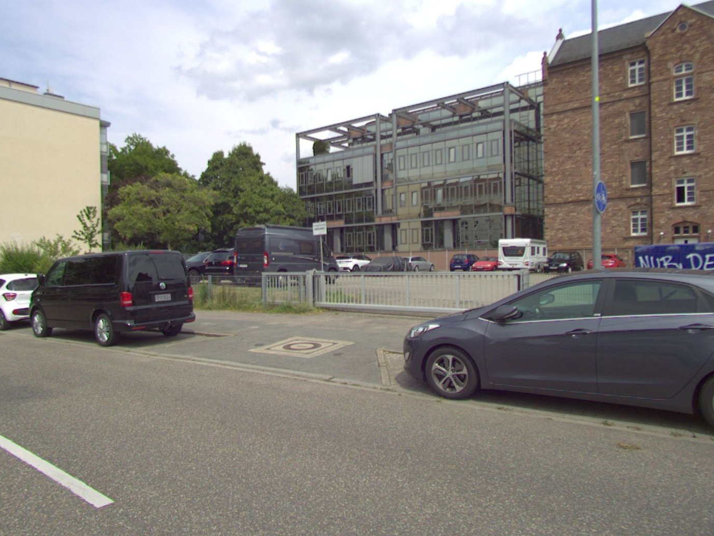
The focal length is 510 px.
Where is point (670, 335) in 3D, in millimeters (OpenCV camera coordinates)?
(2838, 596, 5053)

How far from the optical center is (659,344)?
510cm

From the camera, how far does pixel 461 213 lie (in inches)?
2011

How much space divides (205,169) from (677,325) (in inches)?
2318

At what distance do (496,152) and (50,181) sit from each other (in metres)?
40.0

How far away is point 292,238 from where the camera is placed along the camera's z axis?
2178 cm

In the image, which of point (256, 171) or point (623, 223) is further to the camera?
point (256, 171)

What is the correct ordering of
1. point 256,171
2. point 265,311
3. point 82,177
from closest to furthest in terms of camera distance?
point 265,311, point 82,177, point 256,171

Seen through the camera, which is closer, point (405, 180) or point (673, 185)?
point (673, 185)

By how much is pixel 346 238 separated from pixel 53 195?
1198 inches

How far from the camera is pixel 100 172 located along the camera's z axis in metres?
46.5

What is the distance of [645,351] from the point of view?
519 centimetres

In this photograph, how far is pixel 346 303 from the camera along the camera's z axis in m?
14.5

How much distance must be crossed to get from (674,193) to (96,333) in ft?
141

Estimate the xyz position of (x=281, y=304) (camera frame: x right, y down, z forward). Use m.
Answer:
(-2.20, 1.02, 14.83)

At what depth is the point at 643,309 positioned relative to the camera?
5.26 m

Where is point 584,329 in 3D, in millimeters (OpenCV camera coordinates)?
(2247, 593, 5436)

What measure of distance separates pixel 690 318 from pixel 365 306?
9.92 meters

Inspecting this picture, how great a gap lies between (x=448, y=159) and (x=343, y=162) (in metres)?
13.1

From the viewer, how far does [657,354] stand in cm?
516

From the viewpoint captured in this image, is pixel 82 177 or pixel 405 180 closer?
pixel 82 177

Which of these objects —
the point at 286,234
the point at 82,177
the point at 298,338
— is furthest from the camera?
the point at 82,177

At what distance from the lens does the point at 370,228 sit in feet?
188
